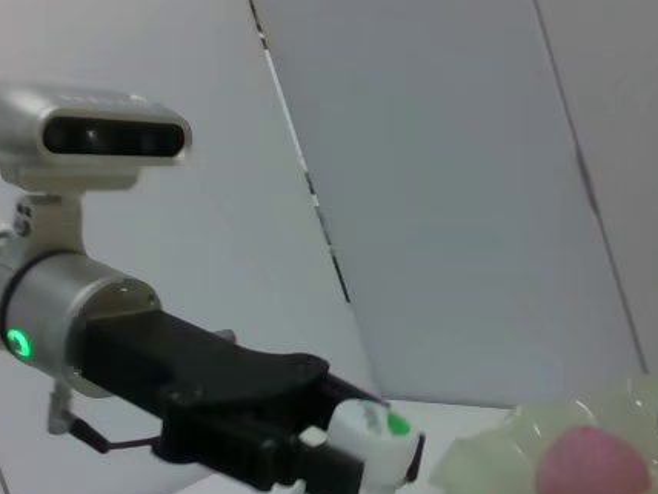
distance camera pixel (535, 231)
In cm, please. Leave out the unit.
75.3
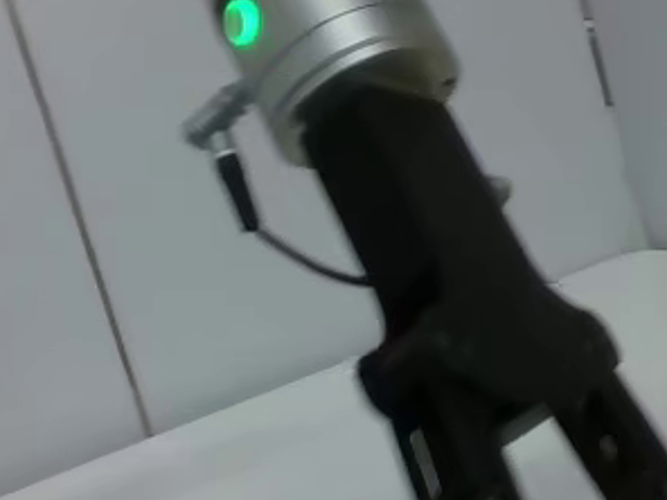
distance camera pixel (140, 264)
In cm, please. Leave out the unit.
93.1
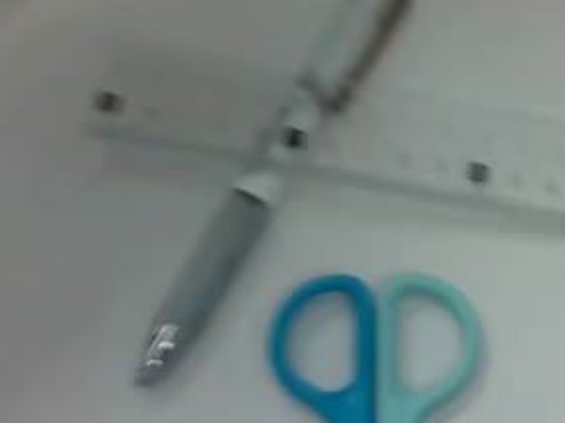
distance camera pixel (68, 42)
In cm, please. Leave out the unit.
35.2
